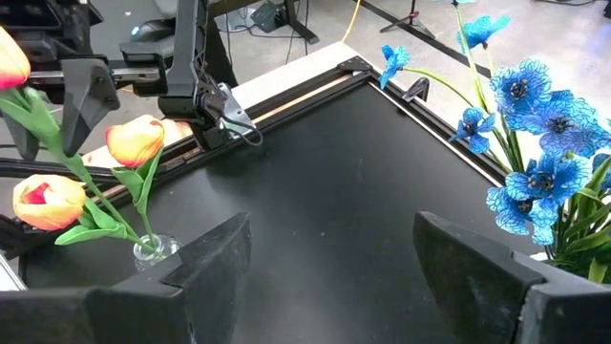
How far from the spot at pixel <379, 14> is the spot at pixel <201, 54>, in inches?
My estimate is 93.2 inches.

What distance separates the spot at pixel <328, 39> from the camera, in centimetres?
Estimated at 234.3 centimetres.

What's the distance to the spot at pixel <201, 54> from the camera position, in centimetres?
I'd estimate 53.0 centimetres.

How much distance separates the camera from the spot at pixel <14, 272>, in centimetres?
The depth is 47.4 centimetres.

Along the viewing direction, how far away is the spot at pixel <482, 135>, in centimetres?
It's roughly 23.1 centimetres from the lens.

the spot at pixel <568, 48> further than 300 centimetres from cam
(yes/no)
no

